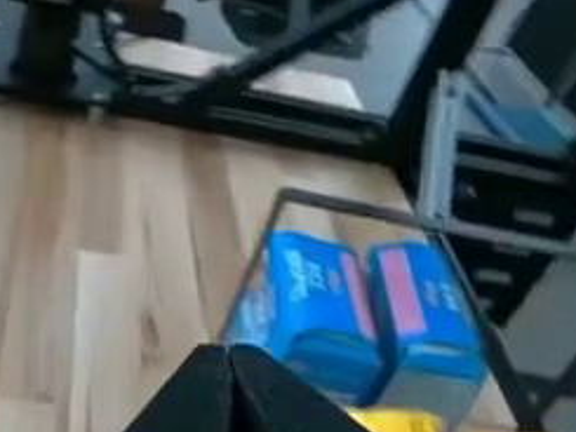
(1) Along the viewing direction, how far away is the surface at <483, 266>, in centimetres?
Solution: 89.7 centimeters
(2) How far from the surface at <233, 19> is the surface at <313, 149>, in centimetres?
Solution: 144.6 centimeters
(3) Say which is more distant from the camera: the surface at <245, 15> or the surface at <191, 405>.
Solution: The surface at <245, 15>
